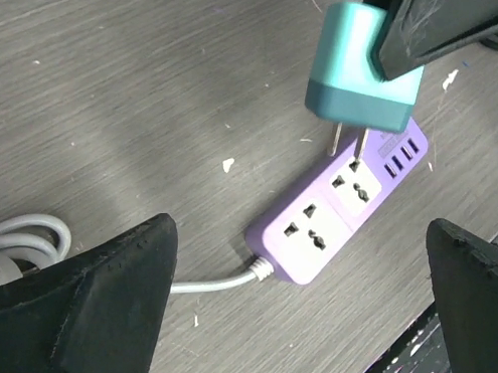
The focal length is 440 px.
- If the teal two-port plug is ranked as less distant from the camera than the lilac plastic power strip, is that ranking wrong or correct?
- correct
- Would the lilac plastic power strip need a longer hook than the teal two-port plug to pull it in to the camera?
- yes
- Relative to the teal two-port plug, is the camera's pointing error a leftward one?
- yes
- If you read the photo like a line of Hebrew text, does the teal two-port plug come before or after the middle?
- before
